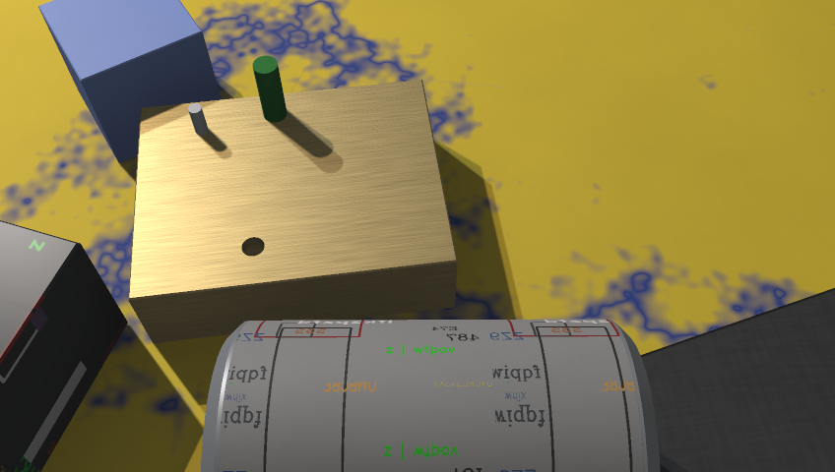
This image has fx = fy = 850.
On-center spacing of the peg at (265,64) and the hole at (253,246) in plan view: 5.9 cm
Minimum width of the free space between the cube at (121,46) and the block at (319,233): 0.7 cm
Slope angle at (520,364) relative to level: 14°
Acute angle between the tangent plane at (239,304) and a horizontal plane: 90°
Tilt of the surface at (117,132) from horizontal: 90°
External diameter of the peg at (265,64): 0.9 cm
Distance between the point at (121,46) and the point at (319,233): 10.6 cm
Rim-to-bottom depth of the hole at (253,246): 0.5 cm
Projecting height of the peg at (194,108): 1.2 cm
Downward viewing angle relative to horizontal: 56°
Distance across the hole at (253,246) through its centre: 0.8 cm
